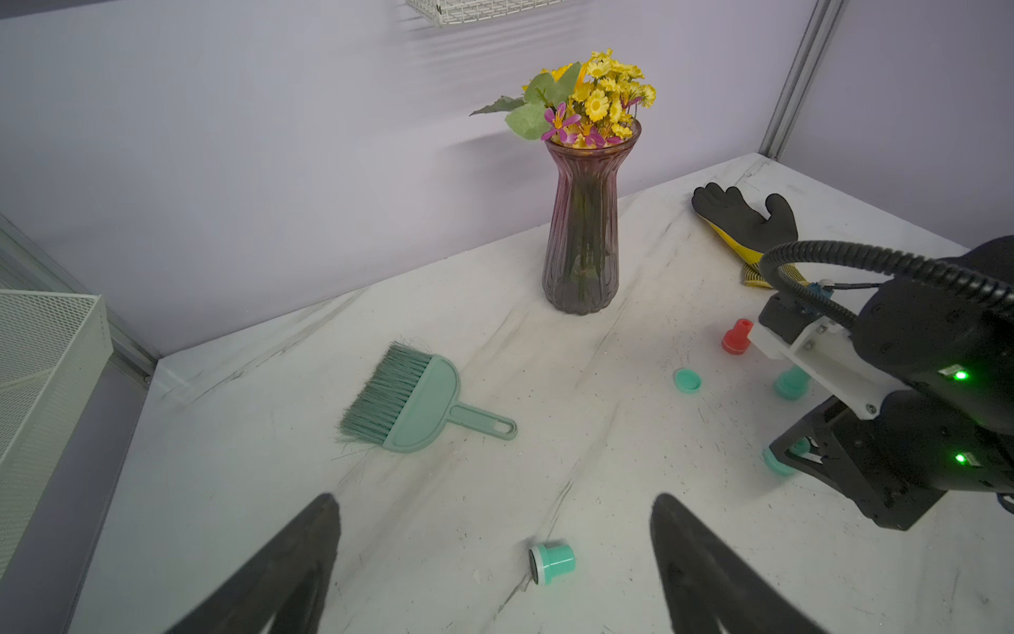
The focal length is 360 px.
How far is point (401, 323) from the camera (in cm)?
51.3
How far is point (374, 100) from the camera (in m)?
0.449
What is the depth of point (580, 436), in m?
0.376
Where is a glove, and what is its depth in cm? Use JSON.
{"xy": [751, 225], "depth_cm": 55.1}
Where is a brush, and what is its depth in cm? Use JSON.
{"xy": [405, 398], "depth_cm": 41.9}
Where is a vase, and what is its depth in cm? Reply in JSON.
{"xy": [584, 220], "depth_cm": 40.3}
